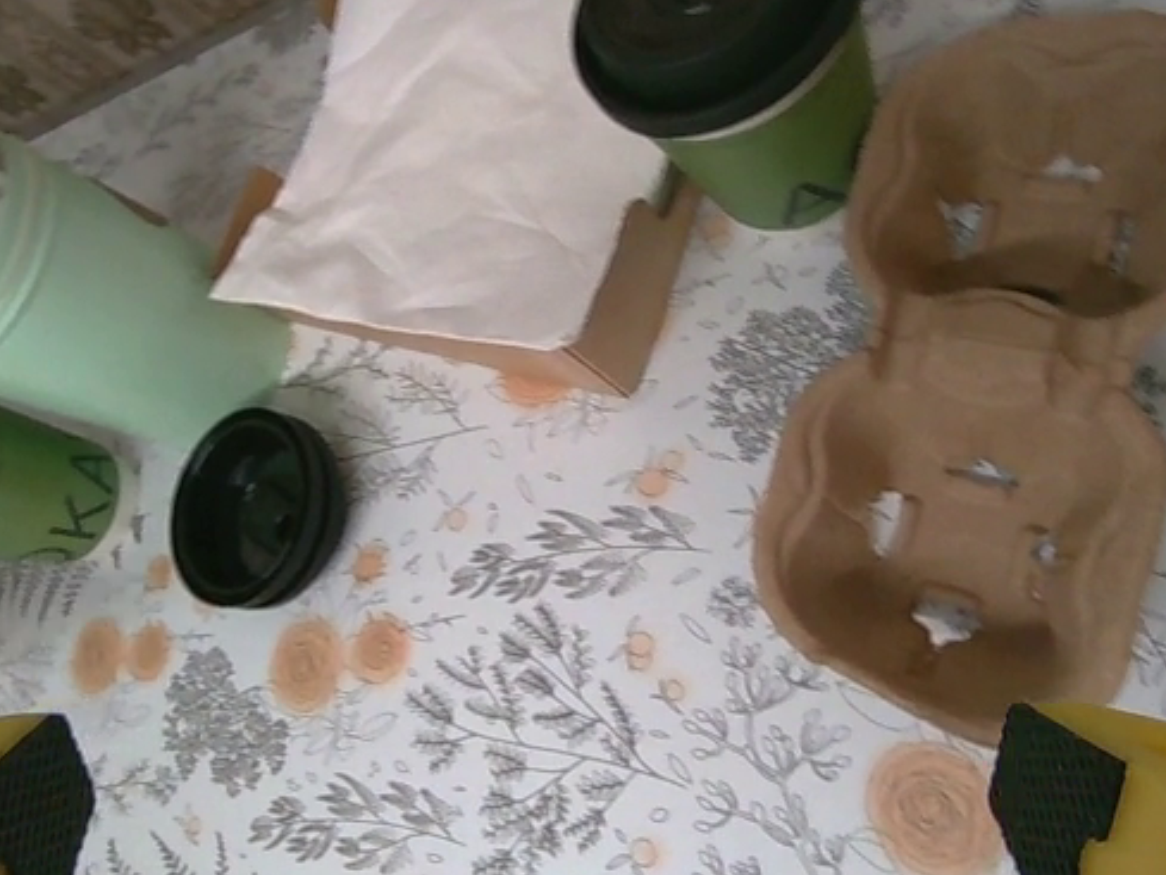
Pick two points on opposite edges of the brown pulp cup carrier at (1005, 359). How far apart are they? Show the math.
Actual size ≈ 21.3 cm
Opposite edges: (909, 709), (1101, 15)
Apparent size = √((1101 − 909)² + (709 − 15)²) = 720 px
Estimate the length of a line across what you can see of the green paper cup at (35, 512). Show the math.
Actual size ≈ 6.6 cm
Opposite edges: (19, 558), (64, 433)
Apparent size = √((64 − 19)² + (558 − 433)²) = 133 px
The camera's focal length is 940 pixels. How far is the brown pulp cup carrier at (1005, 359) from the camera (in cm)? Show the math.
Distance = focal length × actual size / apparent size = 940 × 21.3 / 720 = 27.8 cm
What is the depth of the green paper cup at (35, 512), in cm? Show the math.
Distance = focal length × actual size / apparent size = 940 × 6.6 / 133 = 46.6 cm
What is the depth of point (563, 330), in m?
0.320
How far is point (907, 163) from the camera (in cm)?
30.0
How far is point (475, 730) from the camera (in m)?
0.364
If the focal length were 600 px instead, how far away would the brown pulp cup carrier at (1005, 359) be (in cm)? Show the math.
Distance = focal length × actual size / apparent size = 600 × 21.3 / 720 = 17.8 cm
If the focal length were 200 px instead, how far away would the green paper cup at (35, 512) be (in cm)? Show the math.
Distance = focal length × actual size / apparent size = 200 × 6.6 / 133 = 9.9 cm
